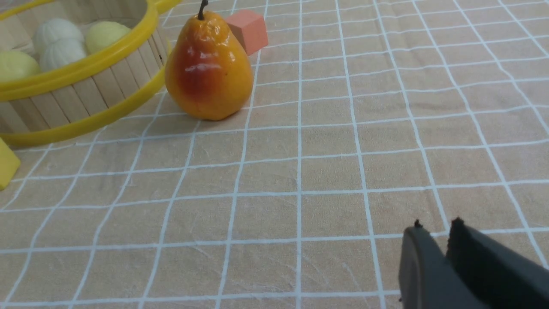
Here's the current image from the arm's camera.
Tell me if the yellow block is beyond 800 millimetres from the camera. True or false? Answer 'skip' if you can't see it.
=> false
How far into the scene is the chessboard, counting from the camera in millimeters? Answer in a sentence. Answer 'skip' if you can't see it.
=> skip
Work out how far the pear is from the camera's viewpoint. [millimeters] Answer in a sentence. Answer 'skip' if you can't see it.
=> Its depth is about 321 millimetres.
